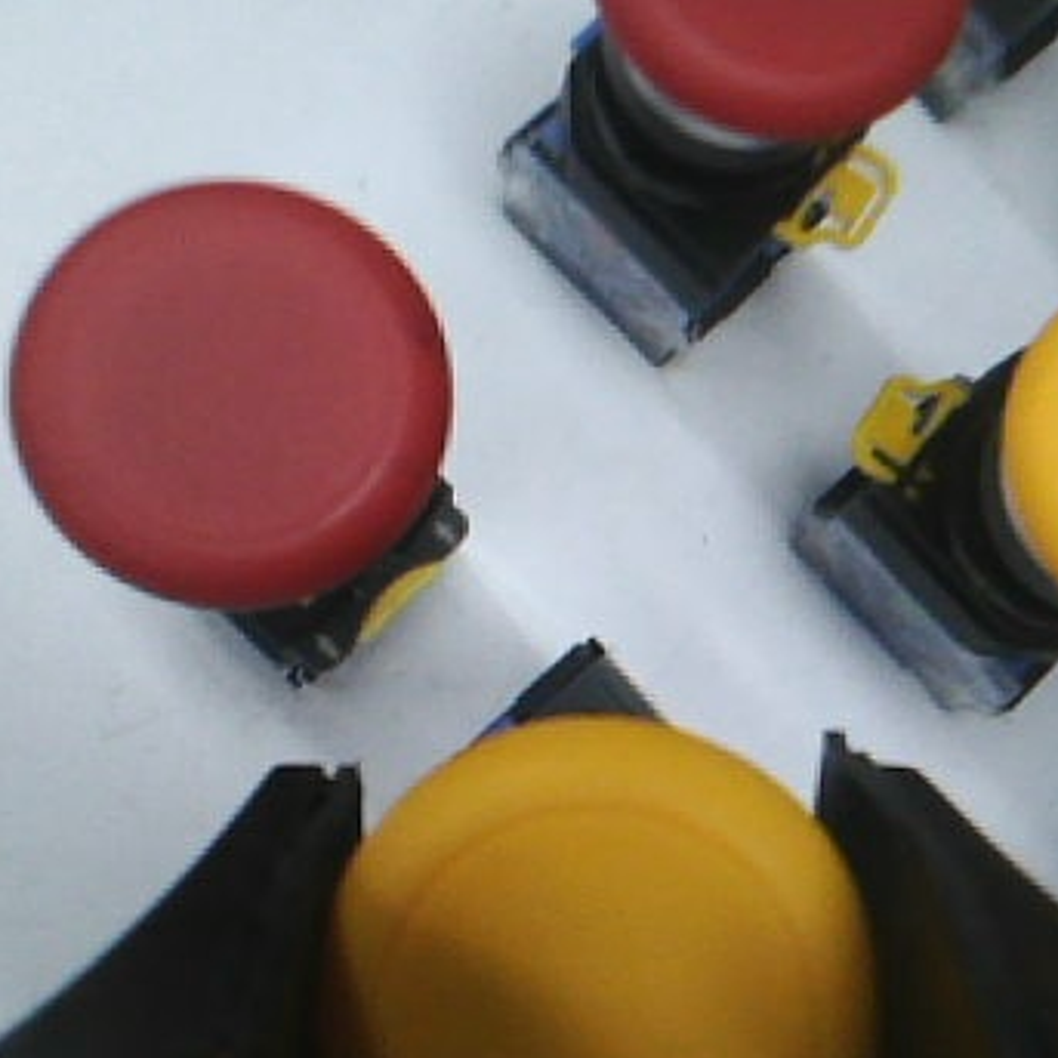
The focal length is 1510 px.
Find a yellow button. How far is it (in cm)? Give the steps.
Location: (596, 1019)
Endpoints: (322, 1016), (874, 1016)
Apparent size = 874 - 322 = 552 px
Actual size ≈ 3.8 cm
Depth = focal length · actual size / apparent size = 1510 · 3.8 / 552 = 10.4 cm
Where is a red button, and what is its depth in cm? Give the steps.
Location: (232, 365)
Endpoints: (13, 396), (448, 396)
Apparent size = 448 - 13 = 435 px
Actual size ≈ 3.7 cm
Depth = focal length · actual size / apparent size = 1510 · 3.7 / 435 = 12.8 cm
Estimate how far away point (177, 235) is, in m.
0.13
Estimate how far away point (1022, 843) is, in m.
0.21
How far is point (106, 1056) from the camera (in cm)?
7.7
